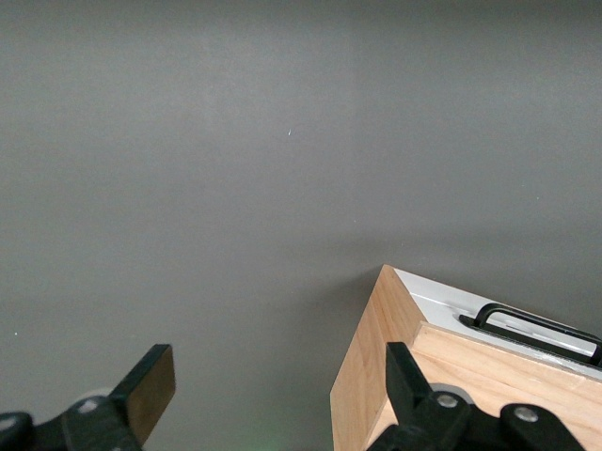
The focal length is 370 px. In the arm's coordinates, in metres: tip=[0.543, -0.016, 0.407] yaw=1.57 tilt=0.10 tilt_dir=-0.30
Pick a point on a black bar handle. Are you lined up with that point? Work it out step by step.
Black bar handle: pixel (492, 307)
Going straight down, the gripper lands at: (305, 219)
Error right in the picture ≈ 0.224 m
Error up in the picture ≈ -0.083 m
Picture right, in the arm's axes = (cos(yaw), sin(yaw)) = (cos(1.57), sin(1.57)) = (0.001, 1.000)
Picture up, in the arm's axes = (-sin(yaw), cos(yaw)) = (-1.000, 0.001)
Move = error right × picture right + error up × picture up = 0.224 × (0.001, 1.000) + (-0.083) × (-1.000, 0.001) = (0.083, 0.224) m
Goal = tip + move = (0.543, -0.016) + (0.083, 0.224) = (0.626, 0.208) m
Length of the move = √(0.083² + 0.224²) = 0.239 m
Lined up (within 0.02 m)? 0.239 ≥ 0.02, so no
